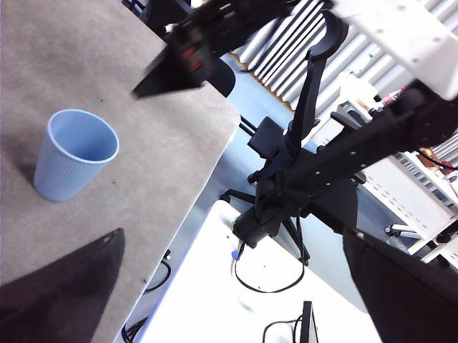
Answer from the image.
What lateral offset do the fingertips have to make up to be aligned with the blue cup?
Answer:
left by 20.6 cm
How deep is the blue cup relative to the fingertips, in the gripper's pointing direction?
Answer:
30.9 cm
